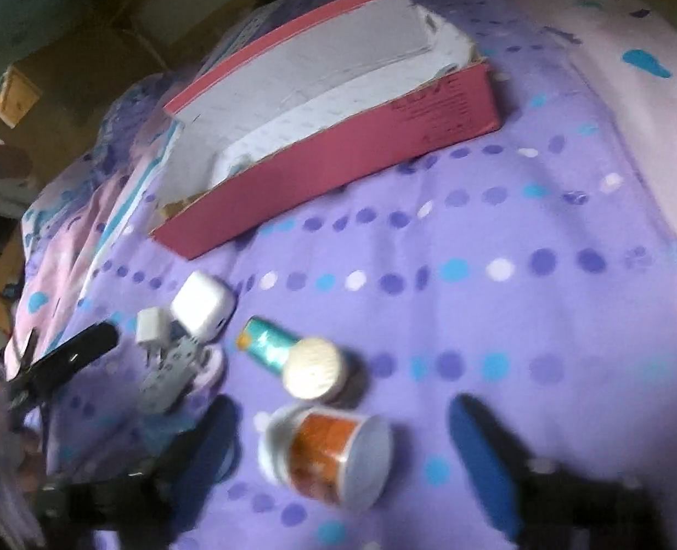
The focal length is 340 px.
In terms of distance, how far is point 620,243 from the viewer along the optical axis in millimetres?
100

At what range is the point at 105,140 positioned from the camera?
892 millimetres

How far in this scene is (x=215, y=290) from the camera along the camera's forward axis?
0.218m

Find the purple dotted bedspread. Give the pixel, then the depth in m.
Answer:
(537,270), 0.115 m

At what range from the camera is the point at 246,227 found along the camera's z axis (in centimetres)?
24.8

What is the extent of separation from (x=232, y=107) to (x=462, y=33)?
0.788ft

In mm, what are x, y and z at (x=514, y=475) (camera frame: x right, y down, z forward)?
(41, 45, 60)

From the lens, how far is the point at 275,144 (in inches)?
11.89

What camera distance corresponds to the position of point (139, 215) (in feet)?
1.230

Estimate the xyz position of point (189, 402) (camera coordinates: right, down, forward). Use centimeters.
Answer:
(-9.8, 8.1, 19.4)

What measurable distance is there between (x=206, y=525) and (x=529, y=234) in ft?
0.682

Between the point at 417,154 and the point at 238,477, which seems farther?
the point at 417,154

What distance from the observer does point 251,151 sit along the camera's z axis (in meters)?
0.321

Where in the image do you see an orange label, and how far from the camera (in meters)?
(328,456), 0.099 meters

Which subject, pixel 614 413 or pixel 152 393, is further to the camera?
pixel 152 393

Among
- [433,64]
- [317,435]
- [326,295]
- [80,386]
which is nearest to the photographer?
[317,435]

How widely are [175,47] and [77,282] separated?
5.319 ft

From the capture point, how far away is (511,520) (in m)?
0.052

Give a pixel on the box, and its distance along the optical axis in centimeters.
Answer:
(334, 160), 20.2 centimeters

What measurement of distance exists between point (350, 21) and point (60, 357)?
0.343 metres
